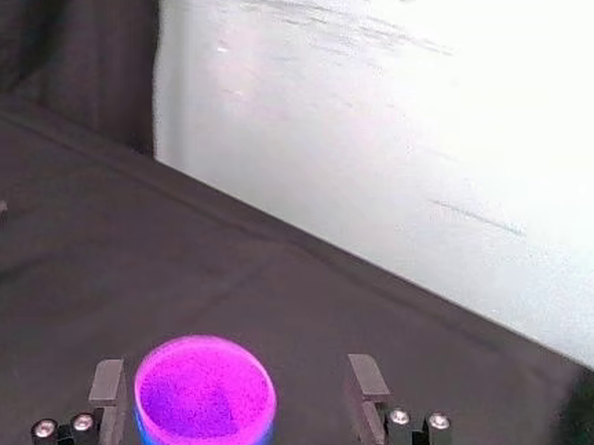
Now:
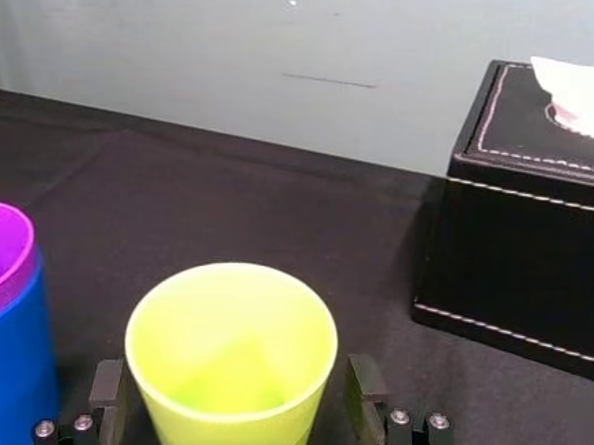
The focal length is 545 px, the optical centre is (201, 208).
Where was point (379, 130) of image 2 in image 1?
[518, 273]
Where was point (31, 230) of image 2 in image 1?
[271, 388]
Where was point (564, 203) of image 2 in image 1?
out of view
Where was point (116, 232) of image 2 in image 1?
[282, 349]
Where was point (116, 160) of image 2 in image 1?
[282, 273]
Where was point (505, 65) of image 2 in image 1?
out of view
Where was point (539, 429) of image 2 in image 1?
out of view
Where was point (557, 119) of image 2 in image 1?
out of view
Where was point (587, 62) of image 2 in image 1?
out of view
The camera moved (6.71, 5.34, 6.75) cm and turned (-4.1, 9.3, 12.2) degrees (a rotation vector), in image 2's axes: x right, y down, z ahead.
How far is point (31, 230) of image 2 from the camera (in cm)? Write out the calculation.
Match in image 1: (271, 388)
Lens distortion: small
With the camera's turn undone = (271, 388) rotated by (4.1, -9.3, -12.2) degrees = (213, 335)
Disparity in x = 213 - 31 = 182 px
Pixels from centre = 213 - 201 = 12 px
Depth = (focal length * move right - pixels from centre * move ahead) / disparity = (545 * 6.71 - 12 * 6.75) / 182 = (3656.95 - 81) / 182 = 3575.95 / 182 = 19.6 cm
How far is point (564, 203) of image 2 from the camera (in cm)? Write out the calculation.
Match in image 1: out of view, so can't triangulate
Depth: about 20.6 cm
